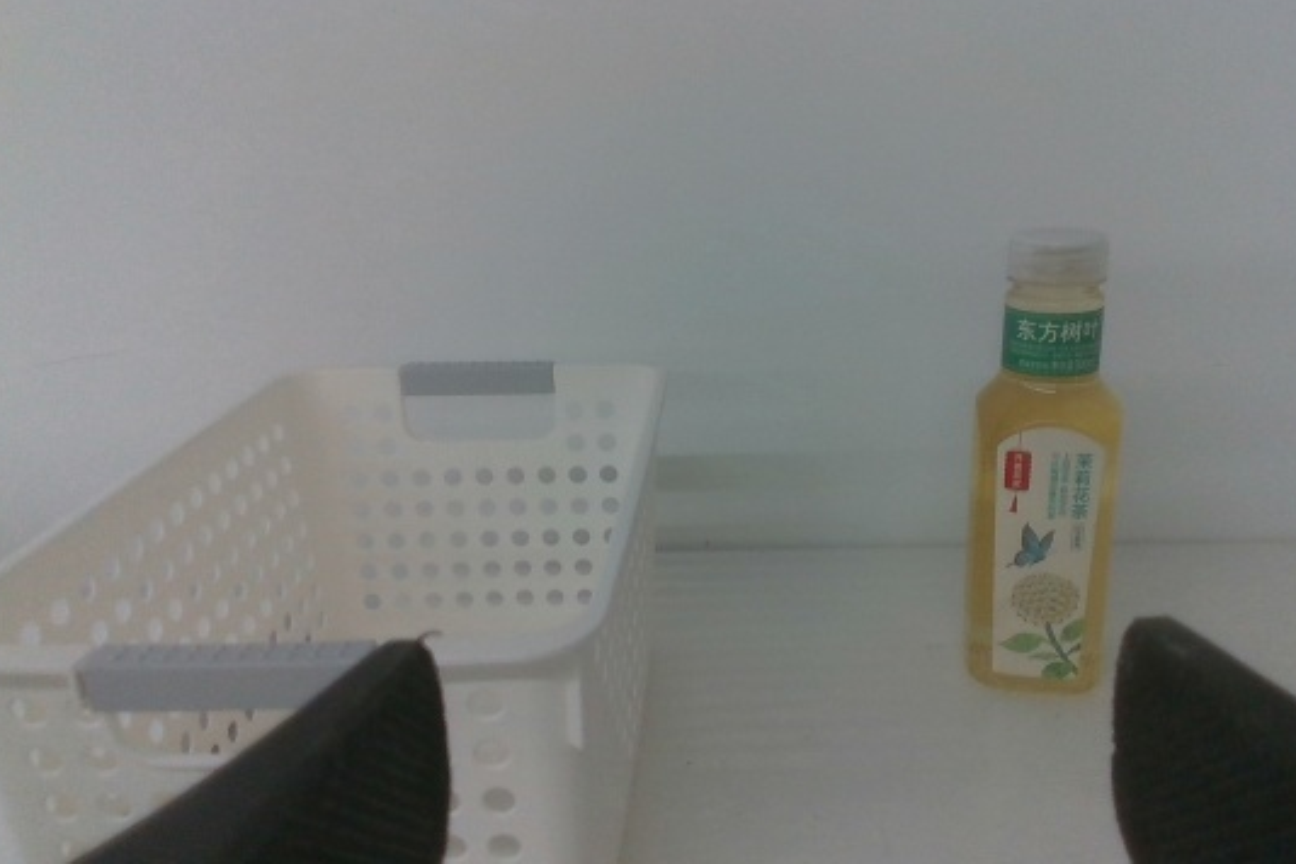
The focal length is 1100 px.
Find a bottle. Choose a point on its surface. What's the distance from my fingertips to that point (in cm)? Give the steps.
Where the fingertips would meet: pixel (783, 712), depth ≈ 11.9 cm
Bottle: pixel (1049, 413), depth ≈ 46.8 cm
Forward = object depth - fingertip depth = 46.8 - 11.9 = 34.9 cm
Right of the fingertips ≈ 12.5 cm
Down from the fingertips ≈ -3.6 cm
Total distance = √(forward² + right² + down²) = √(34.9² + 12.5² + (-3.6)²) = 37.2 cm
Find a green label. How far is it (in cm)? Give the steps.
Pixel: (1049, 338)
Opposite edges: (1003, 342), (1100, 342)
Span in the image = 1100 - 1003 = 97 px
Physical span ≈ 4.0 cm
Distance = focal length · physical span / span in the image = 1100 · 4.0 / 97 = 45.4 cm
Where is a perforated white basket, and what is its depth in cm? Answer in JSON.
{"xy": [413, 501], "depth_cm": 52.8}
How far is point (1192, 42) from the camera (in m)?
0.56
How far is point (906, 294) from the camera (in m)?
0.61
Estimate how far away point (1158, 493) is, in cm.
64.8
